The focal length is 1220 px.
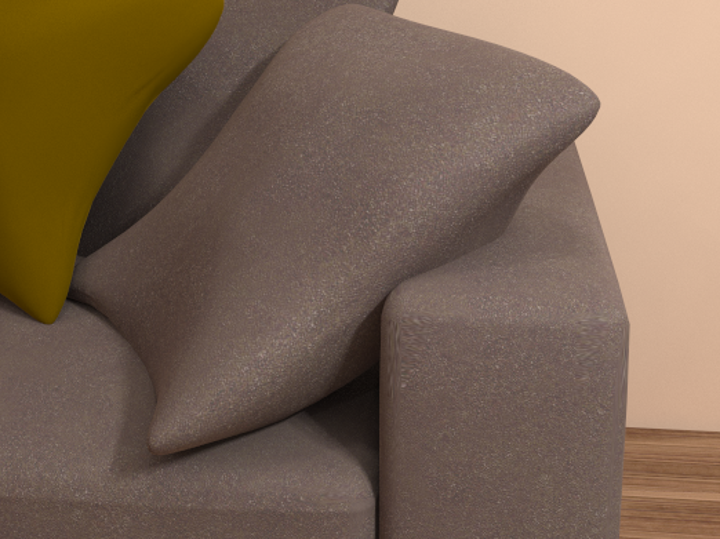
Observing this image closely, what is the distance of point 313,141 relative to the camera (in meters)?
1.45

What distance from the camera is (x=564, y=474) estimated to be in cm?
132

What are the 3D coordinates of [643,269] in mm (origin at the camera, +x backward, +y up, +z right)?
(-2731, 1, 621)

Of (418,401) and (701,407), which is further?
(701,407)

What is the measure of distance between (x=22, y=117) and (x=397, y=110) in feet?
2.14

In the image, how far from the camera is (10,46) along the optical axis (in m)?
1.83

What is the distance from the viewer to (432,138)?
1354 millimetres

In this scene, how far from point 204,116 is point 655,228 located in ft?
3.84

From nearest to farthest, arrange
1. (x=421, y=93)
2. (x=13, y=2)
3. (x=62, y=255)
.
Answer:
(x=421, y=93), (x=62, y=255), (x=13, y=2)

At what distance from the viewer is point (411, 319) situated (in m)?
1.30

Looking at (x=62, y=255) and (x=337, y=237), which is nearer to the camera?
(x=337, y=237)

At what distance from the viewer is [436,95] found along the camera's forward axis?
1.40 metres

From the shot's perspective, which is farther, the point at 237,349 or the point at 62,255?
the point at 62,255

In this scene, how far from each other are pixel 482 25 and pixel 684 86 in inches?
17.4

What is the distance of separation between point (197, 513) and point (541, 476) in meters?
0.38

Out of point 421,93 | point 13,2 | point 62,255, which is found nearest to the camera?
point 421,93

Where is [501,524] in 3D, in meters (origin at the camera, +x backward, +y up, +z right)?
(-1.34, -0.28, 0.15)

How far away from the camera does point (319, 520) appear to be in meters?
1.36

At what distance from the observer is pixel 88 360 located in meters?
1.63

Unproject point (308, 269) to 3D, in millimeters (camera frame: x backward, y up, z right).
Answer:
(-1352, 0, -58)

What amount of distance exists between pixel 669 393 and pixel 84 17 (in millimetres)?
1614

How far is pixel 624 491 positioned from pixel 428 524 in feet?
4.18

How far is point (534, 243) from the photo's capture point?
1.50 meters
